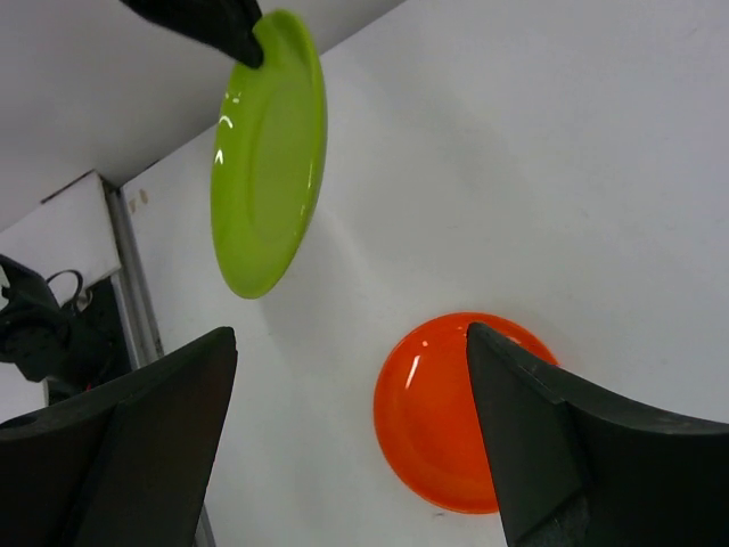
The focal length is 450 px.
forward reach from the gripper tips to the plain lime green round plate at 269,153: 14.6 cm
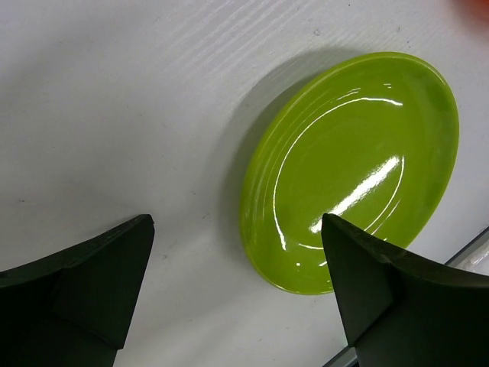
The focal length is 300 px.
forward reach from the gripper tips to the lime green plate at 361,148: 4.5 cm
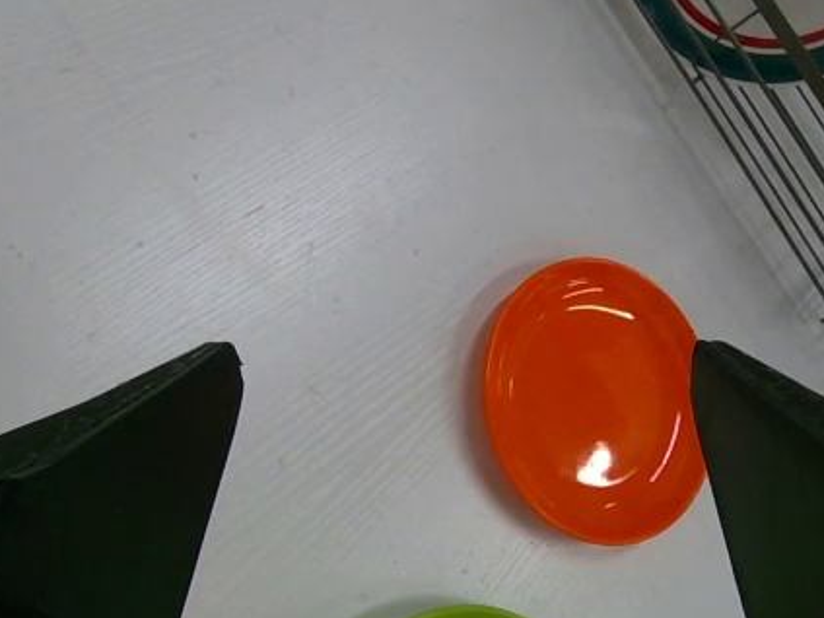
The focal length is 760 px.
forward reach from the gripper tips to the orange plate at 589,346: 15.0 cm
